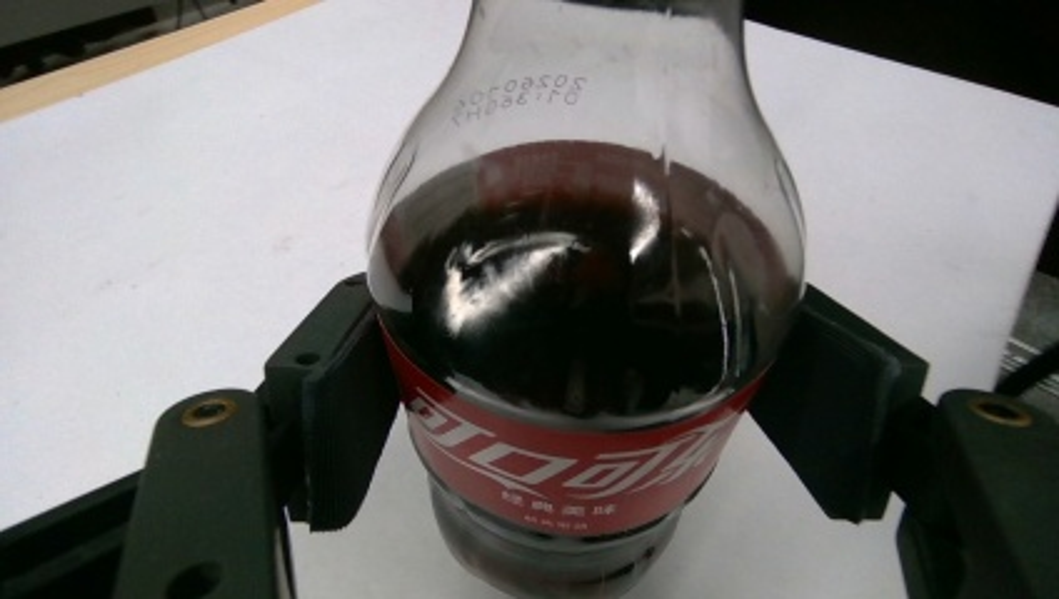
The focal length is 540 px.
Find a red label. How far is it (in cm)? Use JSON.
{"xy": [578, 482], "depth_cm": 7.4}
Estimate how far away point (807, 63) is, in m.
0.392
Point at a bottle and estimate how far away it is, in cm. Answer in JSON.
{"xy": [585, 235], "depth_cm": 6.7}
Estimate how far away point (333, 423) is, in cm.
7.5
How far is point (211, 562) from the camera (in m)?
0.048
